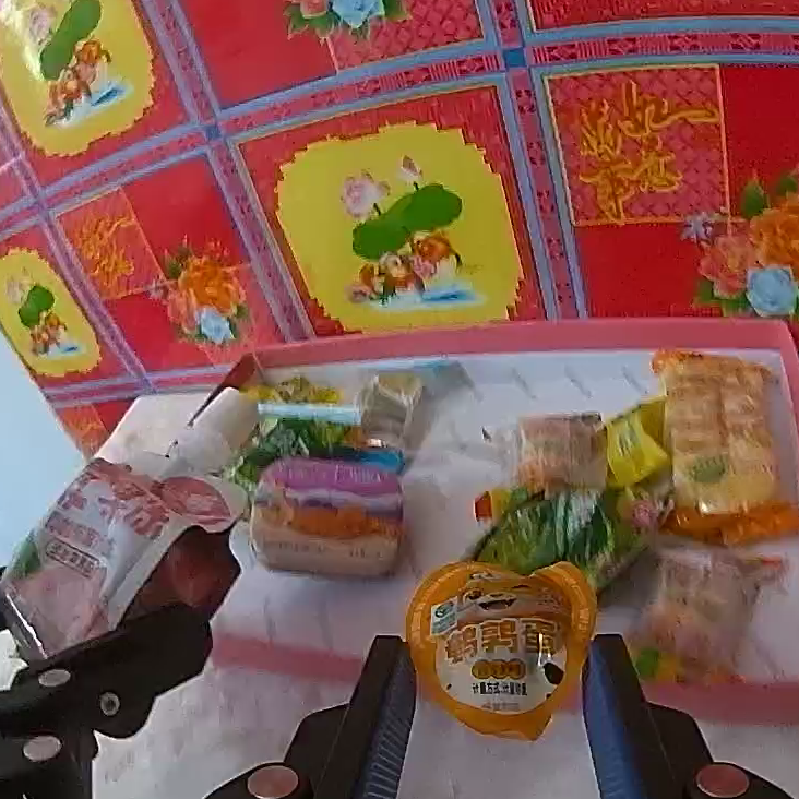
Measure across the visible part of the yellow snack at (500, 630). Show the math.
Real size ~ 3.2 cm
Endpoints: (500, 569), (500, 735)
Size in pixels = 735 - 569 = 166 px
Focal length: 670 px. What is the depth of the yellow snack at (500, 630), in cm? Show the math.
Depth = focal length * real size / size in pixels = 670 * 3.2 / 166 = 12.9 cm
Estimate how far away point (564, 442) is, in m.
0.259
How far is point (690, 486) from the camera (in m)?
0.230
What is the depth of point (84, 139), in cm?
27.5
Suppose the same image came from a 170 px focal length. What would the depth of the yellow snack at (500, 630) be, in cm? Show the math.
Depth = focal length * real size / size in pixels = 170 * 3.2 / 166 = 3.3 cm
